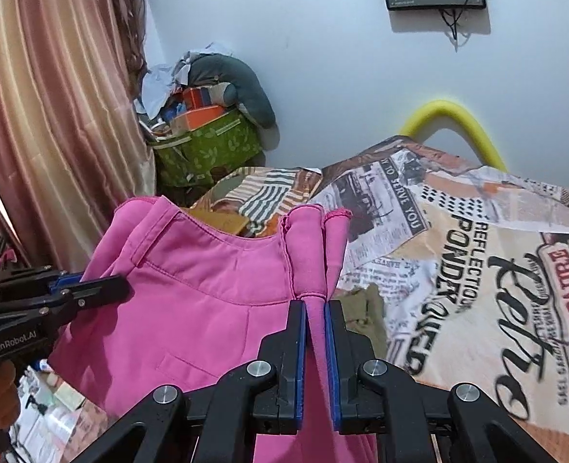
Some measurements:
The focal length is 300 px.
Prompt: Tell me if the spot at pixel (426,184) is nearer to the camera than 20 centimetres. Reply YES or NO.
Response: NO.

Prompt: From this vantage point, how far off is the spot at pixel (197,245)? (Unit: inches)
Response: 8.4 inches.

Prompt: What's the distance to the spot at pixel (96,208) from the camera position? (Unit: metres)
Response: 1.406 metres.

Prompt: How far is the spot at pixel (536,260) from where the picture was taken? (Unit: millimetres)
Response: 336 millimetres.

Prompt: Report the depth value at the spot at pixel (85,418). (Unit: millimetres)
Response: 320 millimetres.

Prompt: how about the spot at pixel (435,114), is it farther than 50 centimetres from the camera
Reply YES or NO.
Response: YES.

